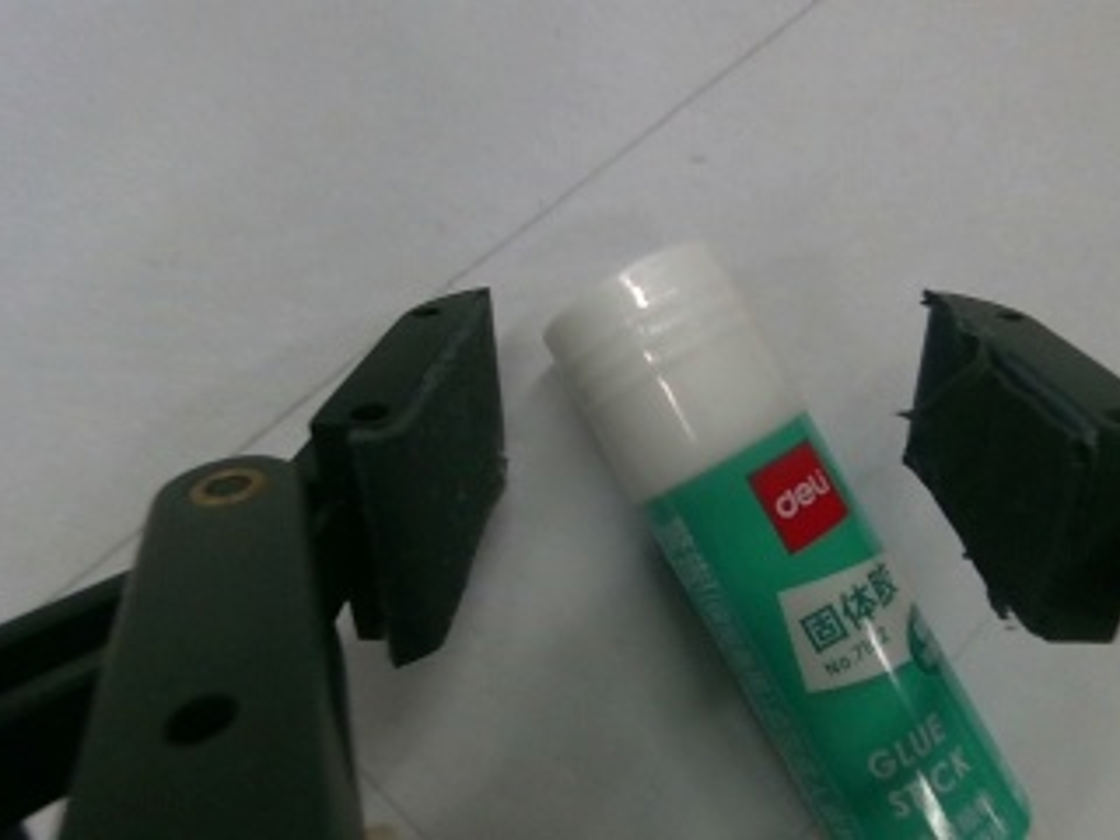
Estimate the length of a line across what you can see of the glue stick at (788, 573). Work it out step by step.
Physical size ≈ 2.4 cm
Edge pixels: (704, 622), (871, 527)
Size in the image = sqrt((871 - 704)^2 + (622 - 527)^2) = 192 px
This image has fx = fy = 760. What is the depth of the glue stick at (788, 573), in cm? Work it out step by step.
Distance from the camera = focal length * physical size / size in the image = 760 * 2.4 / 192 = 9.5 cm
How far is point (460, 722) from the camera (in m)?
0.101
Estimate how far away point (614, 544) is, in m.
0.109
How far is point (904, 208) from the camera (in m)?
0.125
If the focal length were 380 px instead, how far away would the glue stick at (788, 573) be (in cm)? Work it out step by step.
Distance from the camera = focal length * physical size / size in the image = 380 * 2.4 / 192 = 4.8 cm
